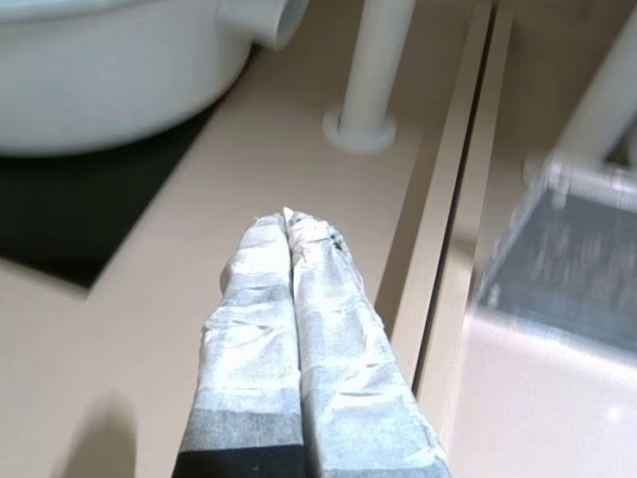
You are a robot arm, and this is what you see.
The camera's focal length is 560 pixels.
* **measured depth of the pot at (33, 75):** 12.3in
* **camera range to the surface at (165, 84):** 14.5in
